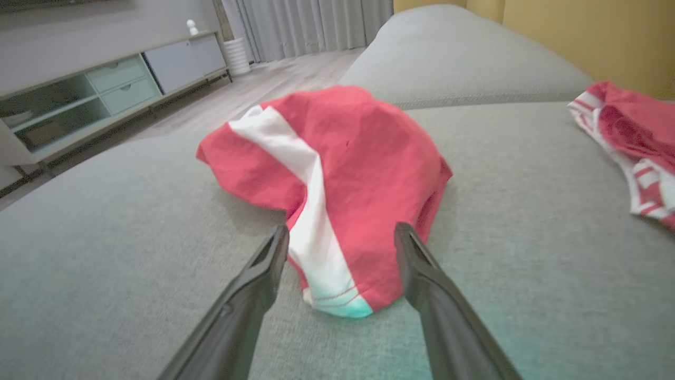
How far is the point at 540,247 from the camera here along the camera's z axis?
147 millimetres

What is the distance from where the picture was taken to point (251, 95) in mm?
2159

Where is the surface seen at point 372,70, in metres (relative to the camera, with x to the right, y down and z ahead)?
(0.083, -0.340, 0.625)

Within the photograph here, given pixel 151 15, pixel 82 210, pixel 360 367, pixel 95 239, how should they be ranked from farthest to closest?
1. pixel 151 15
2. pixel 82 210
3. pixel 95 239
4. pixel 360 367

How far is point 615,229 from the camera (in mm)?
147

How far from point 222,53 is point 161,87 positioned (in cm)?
91.7

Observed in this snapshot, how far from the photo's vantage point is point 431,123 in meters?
0.297

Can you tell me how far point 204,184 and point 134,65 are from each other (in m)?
2.262

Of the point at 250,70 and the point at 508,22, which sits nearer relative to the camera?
the point at 508,22

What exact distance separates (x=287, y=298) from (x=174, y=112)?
260.8 cm

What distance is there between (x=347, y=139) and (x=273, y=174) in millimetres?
61

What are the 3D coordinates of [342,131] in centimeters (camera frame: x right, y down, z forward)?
(0.3, -5.1, 16.7)

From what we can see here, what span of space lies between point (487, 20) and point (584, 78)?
78.9 centimetres

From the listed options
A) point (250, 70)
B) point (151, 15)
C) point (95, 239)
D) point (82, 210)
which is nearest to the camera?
point (95, 239)

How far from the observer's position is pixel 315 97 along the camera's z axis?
0.180 meters

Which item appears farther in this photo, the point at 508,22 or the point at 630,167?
the point at 508,22

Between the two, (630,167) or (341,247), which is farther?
(630,167)

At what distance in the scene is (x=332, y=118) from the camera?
0.171m

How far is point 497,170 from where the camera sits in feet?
0.672

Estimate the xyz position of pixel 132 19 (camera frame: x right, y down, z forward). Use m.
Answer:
(-1.699, -1.582, 2.039)

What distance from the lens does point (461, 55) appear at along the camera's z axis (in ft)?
1.914

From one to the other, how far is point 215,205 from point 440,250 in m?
0.191

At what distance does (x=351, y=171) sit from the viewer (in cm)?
16.4
